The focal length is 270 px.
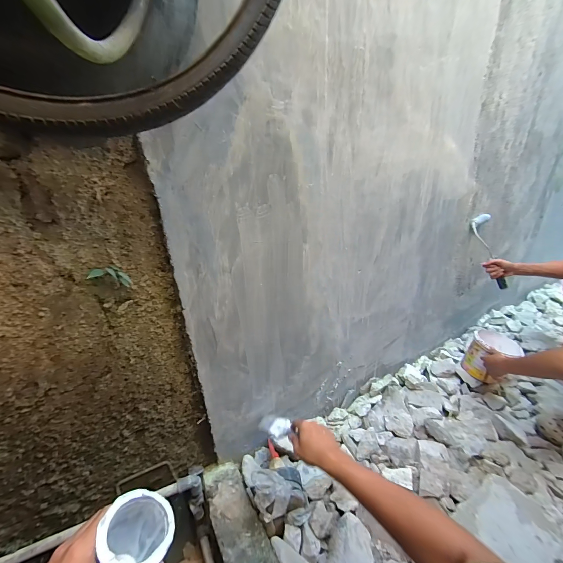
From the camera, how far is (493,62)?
2.904 feet

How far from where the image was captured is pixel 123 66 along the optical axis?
37.7cm

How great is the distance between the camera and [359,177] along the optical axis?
73.1 centimetres

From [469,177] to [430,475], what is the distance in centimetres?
103.9

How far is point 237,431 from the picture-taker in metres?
0.792

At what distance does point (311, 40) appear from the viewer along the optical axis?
553 millimetres

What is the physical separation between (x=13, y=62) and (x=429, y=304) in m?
1.366

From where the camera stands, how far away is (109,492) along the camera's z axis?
0.642 meters

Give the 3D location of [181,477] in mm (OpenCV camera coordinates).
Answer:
(-275, 536, 731)

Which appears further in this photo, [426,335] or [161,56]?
[426,335]

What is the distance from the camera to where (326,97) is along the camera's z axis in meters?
0.614

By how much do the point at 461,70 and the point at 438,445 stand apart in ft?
3.889

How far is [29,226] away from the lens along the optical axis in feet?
1.416

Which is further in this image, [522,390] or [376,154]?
[522,390]

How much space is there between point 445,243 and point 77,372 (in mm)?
1235

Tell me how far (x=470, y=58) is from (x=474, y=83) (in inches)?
3.13

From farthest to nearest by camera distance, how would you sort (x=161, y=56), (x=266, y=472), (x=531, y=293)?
1. (x=531, y=293)
2. (x=266, y=472)
3. (x=161, y=56)

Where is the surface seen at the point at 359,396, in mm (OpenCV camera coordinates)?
(314, 460, 1076)

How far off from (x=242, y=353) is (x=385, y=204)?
612mm

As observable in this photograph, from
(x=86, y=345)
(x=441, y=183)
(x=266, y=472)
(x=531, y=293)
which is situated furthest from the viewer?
(x=531, y=293)

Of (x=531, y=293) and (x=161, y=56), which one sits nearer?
(x=161, y=56)

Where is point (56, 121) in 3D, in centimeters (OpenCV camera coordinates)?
(-27.3, -19.4, 32.5)

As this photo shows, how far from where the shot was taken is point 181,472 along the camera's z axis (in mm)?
734
